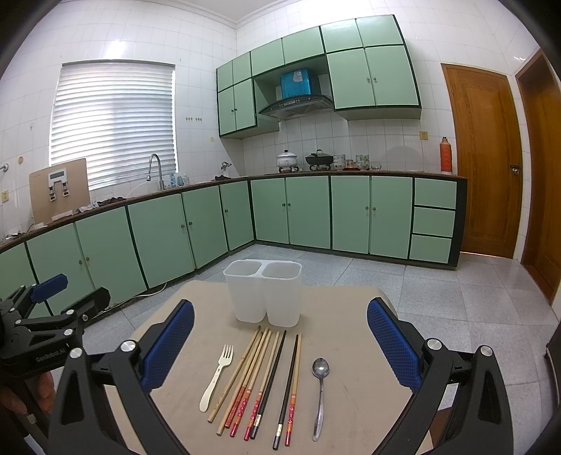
(1) How much distance separates the camera from pixel x=329, y=125?
Solution: 2.169 m.
(2) What's the depth of pixel x=238, y=71 in this frame?
Solution: 2.036 m.
(3) Is it the case that pixel x=331, y=333 lies farther from the camera than pixel x=391, y=118? True or false?
Solution: False.
(4) what depth is pixel x=208, y=318 at
Solution: 0.464 m.
(5) Can you measure pixel x=218, y=339 to pixel x=327, y=305?
Solution: 0.259 m.
(6) Say which is nearer to the lens: pixel x=218, y=339 or pixel x=327, y=305.
Solution: Pixel x=218, y=339.
